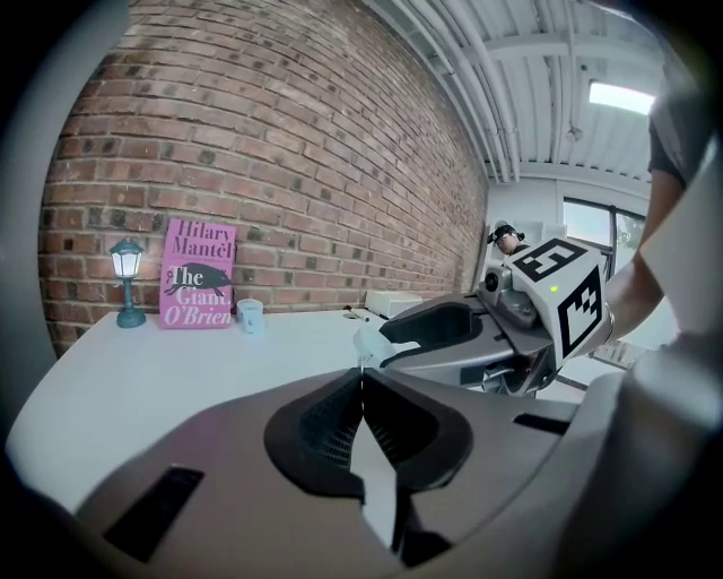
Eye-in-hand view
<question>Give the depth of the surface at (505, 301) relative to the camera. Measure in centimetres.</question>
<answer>Approximately 11.6 centimetres.</answer>
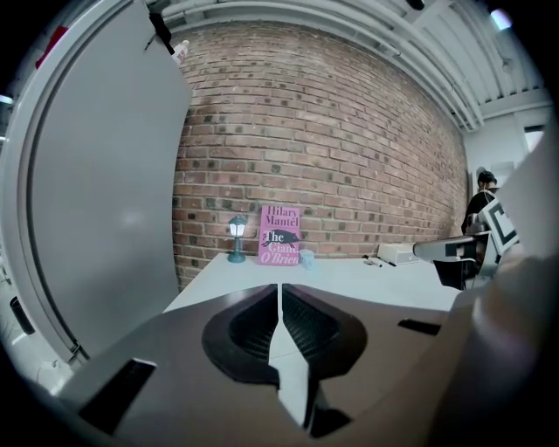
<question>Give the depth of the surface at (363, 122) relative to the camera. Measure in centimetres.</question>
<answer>Approximately 56.3 centimetres.</answer>
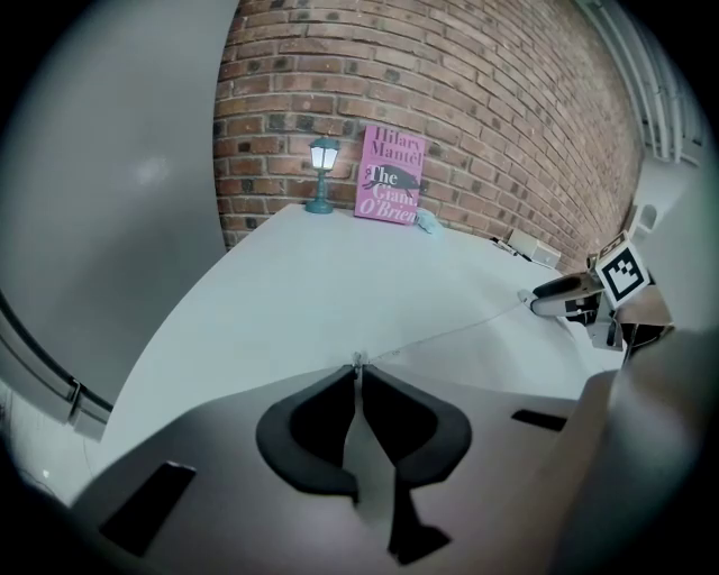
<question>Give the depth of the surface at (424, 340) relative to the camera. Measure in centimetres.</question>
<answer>Approximately 14.3 centimetres.</answer>
